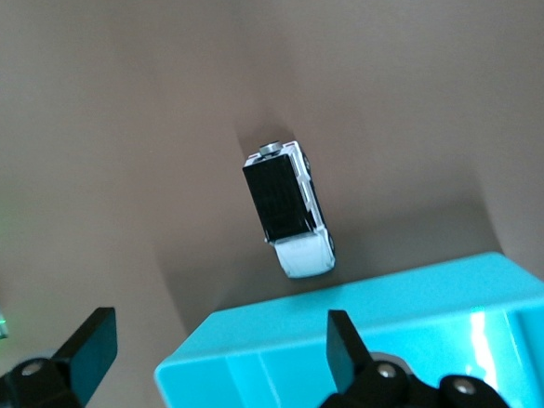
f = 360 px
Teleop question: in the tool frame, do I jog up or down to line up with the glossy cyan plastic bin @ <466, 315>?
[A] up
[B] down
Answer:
B
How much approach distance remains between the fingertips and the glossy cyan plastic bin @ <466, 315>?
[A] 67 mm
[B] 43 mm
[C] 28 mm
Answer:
A
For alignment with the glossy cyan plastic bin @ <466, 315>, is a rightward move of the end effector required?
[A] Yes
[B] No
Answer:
A
